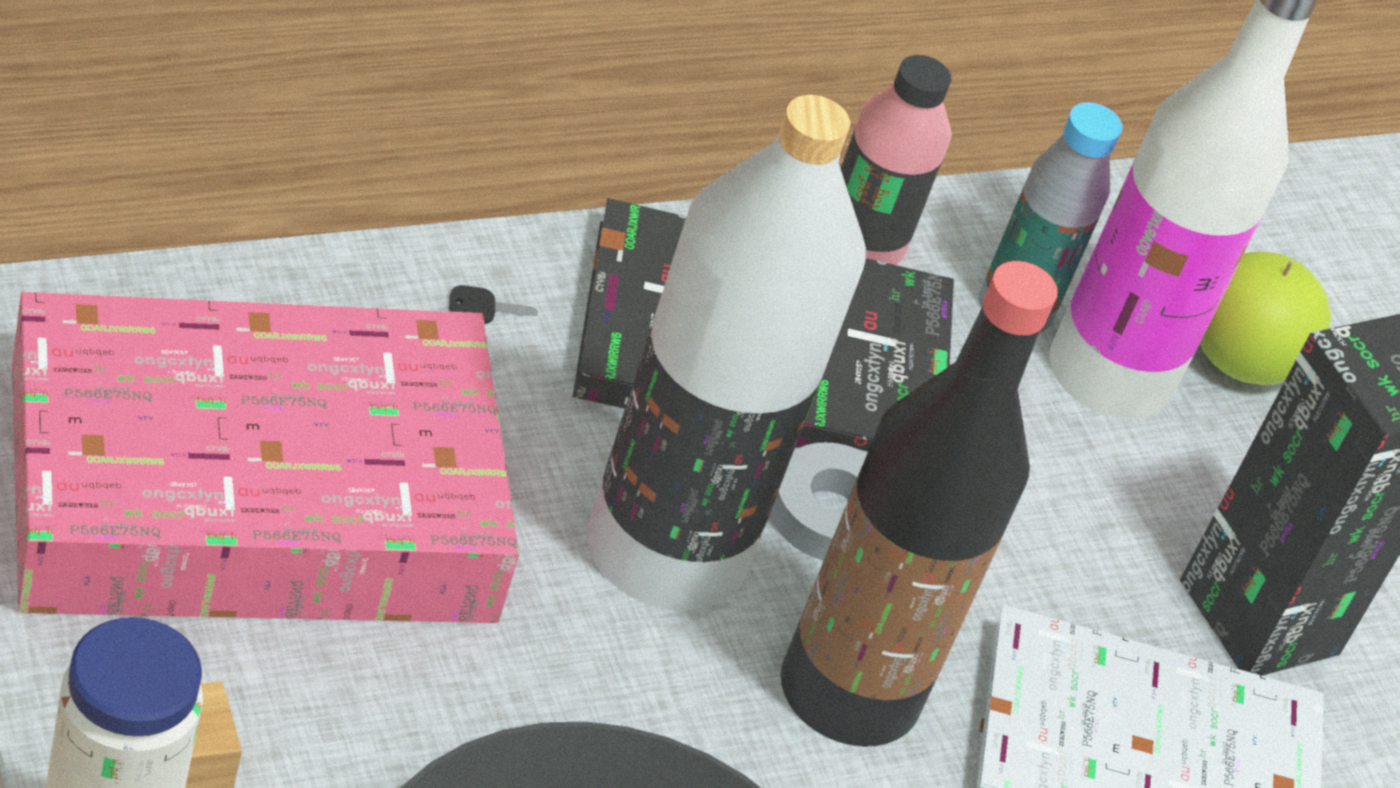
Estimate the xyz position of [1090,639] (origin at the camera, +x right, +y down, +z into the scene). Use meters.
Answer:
(0.205, 0.129, 1.757)

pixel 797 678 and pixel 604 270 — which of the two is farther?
pixel 604 270

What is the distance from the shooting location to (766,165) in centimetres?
155.3

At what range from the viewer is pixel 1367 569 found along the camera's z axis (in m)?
1.752

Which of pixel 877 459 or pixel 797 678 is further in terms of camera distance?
pixel 797 678

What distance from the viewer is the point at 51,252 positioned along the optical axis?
106.98 inches

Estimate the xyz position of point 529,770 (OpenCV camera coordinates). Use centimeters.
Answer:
(-8.2, 18.1, 160.6)

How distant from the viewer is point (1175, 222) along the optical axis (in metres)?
1.796

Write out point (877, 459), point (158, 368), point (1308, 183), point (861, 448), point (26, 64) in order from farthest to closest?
point (26, 64) → point (1308, 183) → point (861, 448) → point (158, 368) → point (877, 459)

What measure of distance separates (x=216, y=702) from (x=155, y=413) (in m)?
0.169

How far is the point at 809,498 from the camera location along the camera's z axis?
5.838ft

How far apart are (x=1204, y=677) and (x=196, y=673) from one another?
57.7cm

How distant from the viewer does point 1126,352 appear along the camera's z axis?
186.6cm

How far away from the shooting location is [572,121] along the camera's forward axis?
2970 millimetres

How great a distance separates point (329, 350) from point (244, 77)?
123.5 cm

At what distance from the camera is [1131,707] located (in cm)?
173.1

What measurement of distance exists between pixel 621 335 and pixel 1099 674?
0.320 m
